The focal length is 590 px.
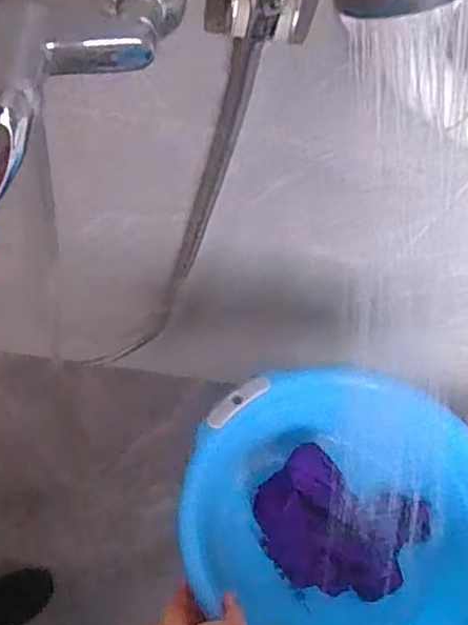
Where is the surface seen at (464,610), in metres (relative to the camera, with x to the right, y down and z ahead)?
(0.217, 0.284, 0.555)

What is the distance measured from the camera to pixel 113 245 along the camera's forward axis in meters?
0.782

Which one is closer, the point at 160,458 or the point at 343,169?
the point at 343,169

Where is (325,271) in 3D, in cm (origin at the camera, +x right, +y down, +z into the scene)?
(11.0, -4.4, 79.5)

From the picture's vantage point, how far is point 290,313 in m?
0.936

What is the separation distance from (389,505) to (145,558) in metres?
0.637

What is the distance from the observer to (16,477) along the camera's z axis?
1.133 meters

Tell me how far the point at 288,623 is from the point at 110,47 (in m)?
0.544

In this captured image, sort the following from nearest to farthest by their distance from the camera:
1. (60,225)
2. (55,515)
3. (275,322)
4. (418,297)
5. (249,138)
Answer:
1. (249,138)
2. (60,225)
3. (418,297)
4. (275,322)
5. (55,515)

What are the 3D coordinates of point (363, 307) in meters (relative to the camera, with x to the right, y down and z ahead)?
(0.175, 0.001, 0.879)

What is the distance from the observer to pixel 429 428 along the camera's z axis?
2.070ft

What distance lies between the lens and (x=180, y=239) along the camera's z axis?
0.729 m

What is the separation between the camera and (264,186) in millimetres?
642

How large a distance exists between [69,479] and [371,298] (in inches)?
27.35

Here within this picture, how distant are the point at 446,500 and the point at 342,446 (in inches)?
4.58

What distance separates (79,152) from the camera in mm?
614

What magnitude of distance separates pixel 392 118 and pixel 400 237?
0.618 feet

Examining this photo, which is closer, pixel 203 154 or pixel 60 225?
pixel 203 154

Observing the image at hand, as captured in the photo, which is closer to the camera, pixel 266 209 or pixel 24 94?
pixel 24 94

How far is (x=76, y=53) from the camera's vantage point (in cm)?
40.6

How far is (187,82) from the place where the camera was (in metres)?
0.538

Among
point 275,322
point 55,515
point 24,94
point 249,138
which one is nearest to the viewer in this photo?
point 24,94

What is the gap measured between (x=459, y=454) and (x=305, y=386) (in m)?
0.165
